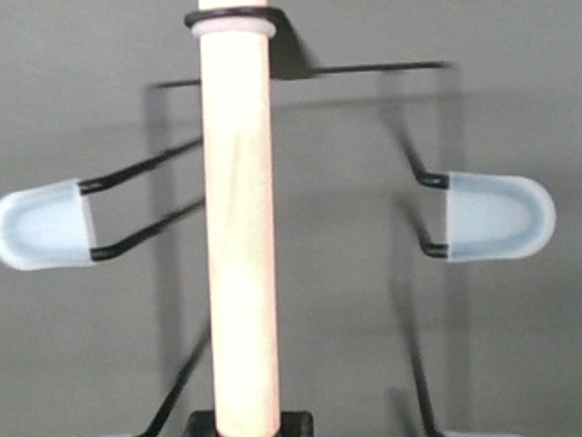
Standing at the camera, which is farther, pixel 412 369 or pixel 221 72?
pixel 412 369

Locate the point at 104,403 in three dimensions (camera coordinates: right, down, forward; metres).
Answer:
(-0.124, 0.124, 0.463)

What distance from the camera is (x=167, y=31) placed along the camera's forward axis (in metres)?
0.41

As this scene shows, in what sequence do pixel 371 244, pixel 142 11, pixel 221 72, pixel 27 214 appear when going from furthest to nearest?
pixel 371 244 → pixel 142 11 → pixel 27 214 → pixel 221 72

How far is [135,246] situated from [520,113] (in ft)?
0.82

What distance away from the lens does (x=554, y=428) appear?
1.514 feet

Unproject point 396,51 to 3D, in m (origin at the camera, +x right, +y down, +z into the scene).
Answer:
(0.062, -0.099, 0.410)

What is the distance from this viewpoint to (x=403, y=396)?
459 millimetres

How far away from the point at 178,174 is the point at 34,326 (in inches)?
5.52

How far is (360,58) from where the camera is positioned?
16.20 inches

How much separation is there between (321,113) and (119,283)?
0.17 meters

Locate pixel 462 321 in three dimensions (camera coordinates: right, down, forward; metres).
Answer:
(0.111, 0.066, 0.447)

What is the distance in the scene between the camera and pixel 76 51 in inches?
16.31

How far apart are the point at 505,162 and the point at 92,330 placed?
28.3 centimetres

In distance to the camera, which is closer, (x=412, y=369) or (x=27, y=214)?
(x=27, y=214)

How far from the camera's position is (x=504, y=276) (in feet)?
1.44

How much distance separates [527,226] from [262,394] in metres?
0.07

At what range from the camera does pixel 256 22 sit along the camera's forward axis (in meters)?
0.14

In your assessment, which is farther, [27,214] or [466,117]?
[466,117]

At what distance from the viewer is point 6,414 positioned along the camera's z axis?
46.6 cm

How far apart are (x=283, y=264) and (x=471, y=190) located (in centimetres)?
29.0

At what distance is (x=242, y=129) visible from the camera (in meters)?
0.14

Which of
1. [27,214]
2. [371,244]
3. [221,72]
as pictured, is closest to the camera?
[221,72]
